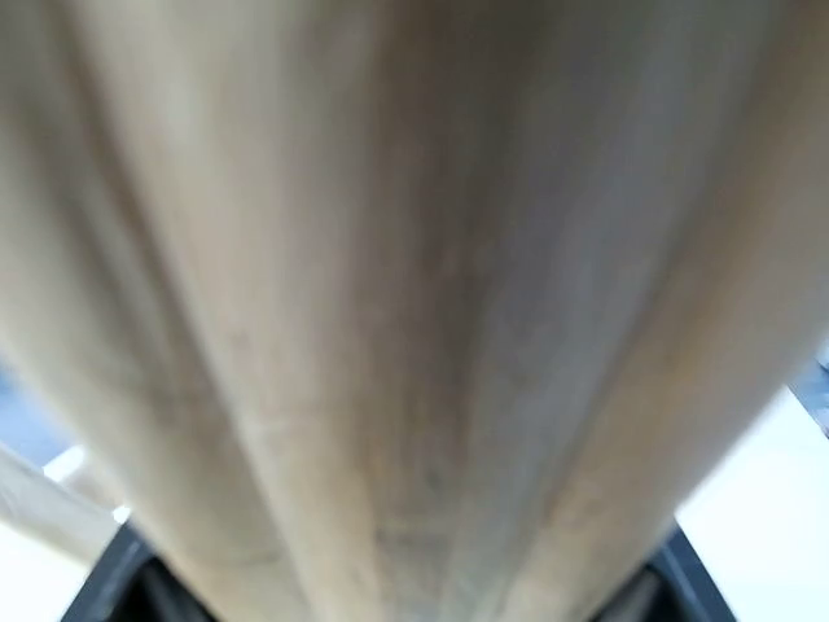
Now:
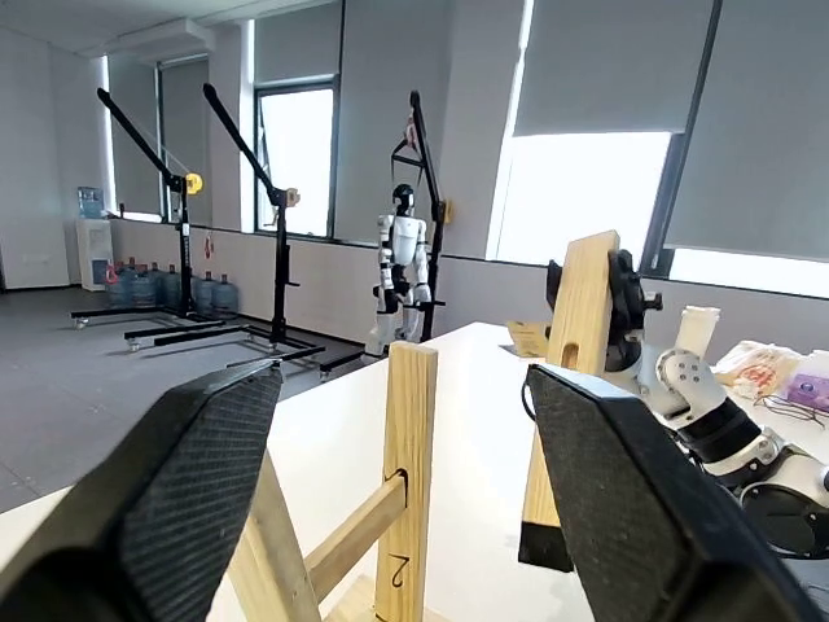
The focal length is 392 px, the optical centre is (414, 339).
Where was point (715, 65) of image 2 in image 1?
out of view
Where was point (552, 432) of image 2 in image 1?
on the gripper
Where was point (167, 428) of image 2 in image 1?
on the gripper
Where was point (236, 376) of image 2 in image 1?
moved
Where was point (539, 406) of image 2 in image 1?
on the gripper
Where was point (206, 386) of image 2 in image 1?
on the gripper
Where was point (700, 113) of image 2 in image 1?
out of view
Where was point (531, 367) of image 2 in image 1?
moved
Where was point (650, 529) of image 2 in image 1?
on the gripper
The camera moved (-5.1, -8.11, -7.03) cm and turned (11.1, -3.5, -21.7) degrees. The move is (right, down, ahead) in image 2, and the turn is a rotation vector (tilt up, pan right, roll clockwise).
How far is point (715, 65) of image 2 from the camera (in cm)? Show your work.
Match in image 1: out of view, so can't triangulate
Depth ≈ 199.8 cm
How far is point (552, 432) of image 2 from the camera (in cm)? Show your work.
Match in image 1: it moves with the camera, so can't triangulate
Depth ≈ 8.9 cm
